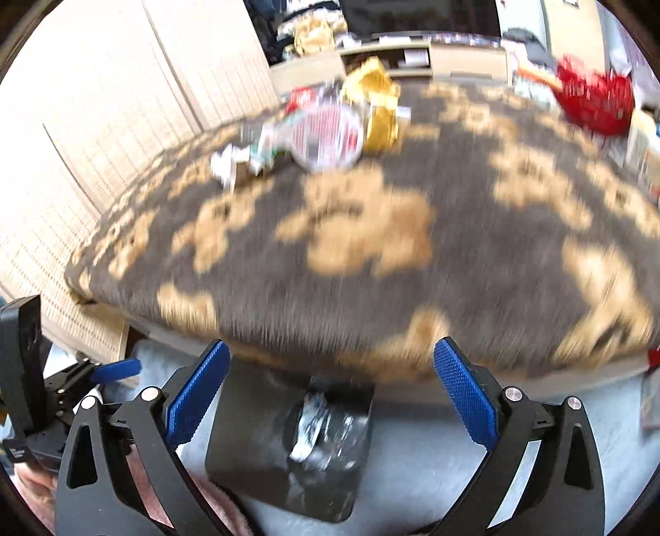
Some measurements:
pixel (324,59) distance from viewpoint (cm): 110
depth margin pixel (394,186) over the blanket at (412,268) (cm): 5
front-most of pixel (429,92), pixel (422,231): pixel (422,231)
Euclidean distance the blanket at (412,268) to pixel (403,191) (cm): 8
